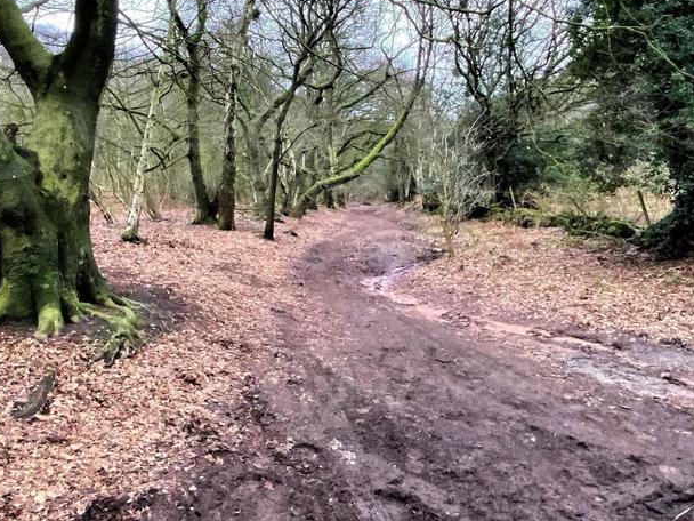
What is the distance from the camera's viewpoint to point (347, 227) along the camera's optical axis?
23.3 m

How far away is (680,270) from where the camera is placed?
9.69 meters

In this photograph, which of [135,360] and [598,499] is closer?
[598,499]

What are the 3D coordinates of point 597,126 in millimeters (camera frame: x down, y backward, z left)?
(-2611, -11095, -4636)

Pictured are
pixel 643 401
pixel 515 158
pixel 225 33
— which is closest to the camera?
pixel 643 401

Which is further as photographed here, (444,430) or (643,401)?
(643,401)

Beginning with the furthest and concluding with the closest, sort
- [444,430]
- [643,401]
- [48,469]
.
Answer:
[643,401]
[444,430]
[48,469]

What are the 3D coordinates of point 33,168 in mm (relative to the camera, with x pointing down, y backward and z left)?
(-780, -4561, 2641)

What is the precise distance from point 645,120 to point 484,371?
639cm

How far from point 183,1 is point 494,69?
27.1ft

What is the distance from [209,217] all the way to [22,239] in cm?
1085

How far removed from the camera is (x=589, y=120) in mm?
11325

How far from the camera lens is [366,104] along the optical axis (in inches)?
995

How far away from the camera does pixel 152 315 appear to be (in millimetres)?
5679

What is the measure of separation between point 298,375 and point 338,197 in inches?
1338

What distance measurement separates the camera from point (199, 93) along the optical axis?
13125 mm

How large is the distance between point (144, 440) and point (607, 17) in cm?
536

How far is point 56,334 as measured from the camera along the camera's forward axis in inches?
176

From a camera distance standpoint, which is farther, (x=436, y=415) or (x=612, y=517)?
(x=436, y=415)

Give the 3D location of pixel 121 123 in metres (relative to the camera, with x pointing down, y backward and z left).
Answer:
(-3.46, -13.70, 5.70)

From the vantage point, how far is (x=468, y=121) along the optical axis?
1489 centimetres

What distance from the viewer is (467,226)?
1782cm

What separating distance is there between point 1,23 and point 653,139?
9.16 metres
